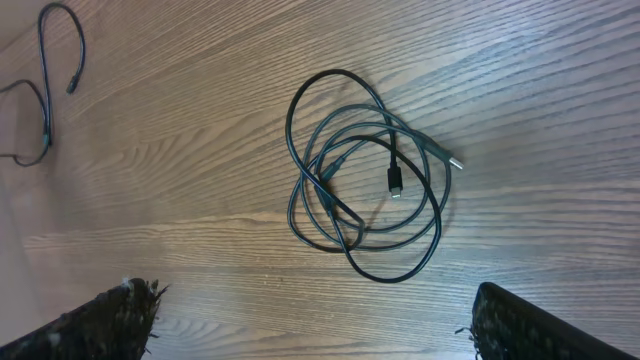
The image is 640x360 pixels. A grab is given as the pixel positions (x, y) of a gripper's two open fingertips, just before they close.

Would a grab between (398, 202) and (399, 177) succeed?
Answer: No

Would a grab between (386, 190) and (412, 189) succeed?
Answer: Yes

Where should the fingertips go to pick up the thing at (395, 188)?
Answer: [[379, 173], [413, 168]]

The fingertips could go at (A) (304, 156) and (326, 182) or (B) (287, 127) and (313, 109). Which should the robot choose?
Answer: B

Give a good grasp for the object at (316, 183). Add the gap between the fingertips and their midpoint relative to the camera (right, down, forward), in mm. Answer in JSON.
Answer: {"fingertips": [[284, 136], [317, 140]], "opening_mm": 41, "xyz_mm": [-18, -43, 352]}

